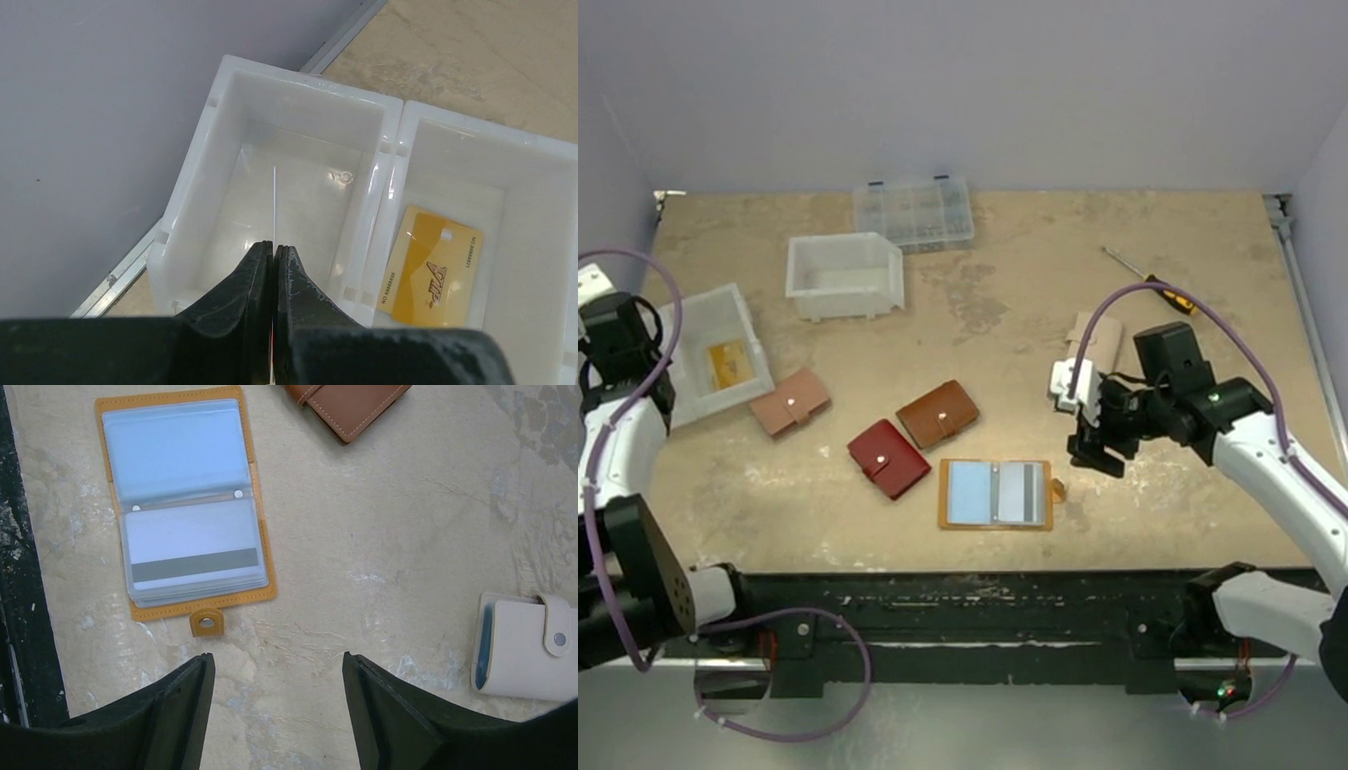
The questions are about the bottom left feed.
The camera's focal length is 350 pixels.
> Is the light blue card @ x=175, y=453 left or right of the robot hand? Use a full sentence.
The light blue card @ x=175, y=453 lies to the gripper's left.
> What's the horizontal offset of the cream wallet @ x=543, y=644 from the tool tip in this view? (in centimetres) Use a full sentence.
I need to move sideways to line up with the cream wallet @ x=543, y=644, and the move is 19.9 centimetres right.
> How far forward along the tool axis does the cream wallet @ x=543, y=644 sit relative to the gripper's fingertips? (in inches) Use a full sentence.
Ignoring sideways offset, the cream wallet @ x=543, y=644 is ahead of the fingertips along the approach axis by 2.9 inches.
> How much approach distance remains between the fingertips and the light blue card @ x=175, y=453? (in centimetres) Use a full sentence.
The remaining forward travel before the fingers are even with the light blue card @ x=175, y=453 is 15.9 centimetres.
